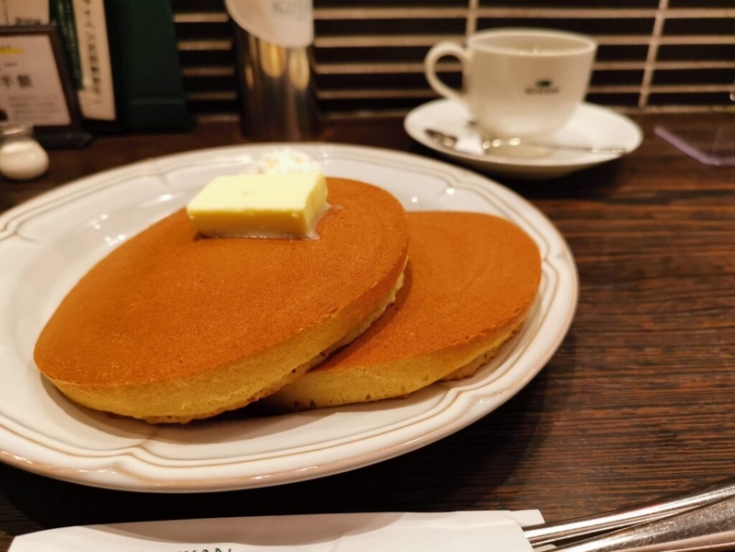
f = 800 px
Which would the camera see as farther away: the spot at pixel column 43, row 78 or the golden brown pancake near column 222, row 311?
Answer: The spot at pixel column 43, row 78.
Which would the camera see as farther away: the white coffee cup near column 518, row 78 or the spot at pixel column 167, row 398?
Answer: The white coffee cup near column 518, row 78.
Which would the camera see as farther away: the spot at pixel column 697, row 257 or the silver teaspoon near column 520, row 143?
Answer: The silver teaspoon near column 520, row 143.
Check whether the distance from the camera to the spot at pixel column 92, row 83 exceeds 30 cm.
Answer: Yes.
